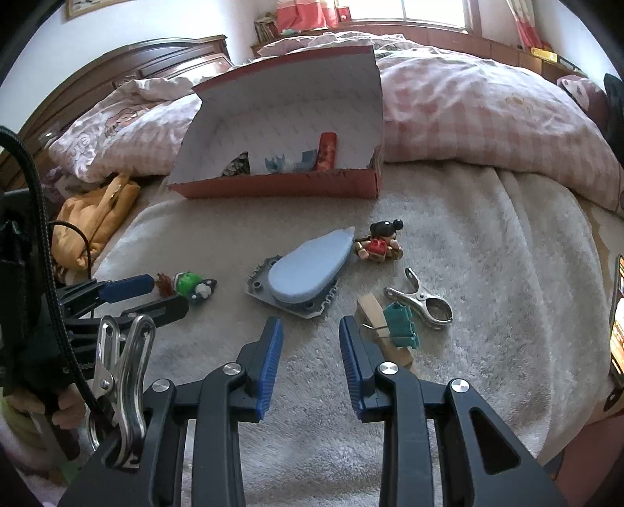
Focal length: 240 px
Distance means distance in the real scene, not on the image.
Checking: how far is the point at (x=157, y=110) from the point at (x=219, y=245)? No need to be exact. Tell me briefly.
Just about 54 cm.
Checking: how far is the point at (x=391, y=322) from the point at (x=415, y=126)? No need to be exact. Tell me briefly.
Just about 24 cm.
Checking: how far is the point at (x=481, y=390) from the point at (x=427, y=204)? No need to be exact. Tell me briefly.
Just about 18 cm.
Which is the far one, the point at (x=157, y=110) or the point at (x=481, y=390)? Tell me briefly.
the point at (x=157, y=110)
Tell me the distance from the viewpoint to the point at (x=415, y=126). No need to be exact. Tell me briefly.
Maybe 24 cm.
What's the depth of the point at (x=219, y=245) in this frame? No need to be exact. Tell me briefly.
23 cm, roughly.
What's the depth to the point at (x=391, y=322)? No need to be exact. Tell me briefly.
Close to 13 cm.
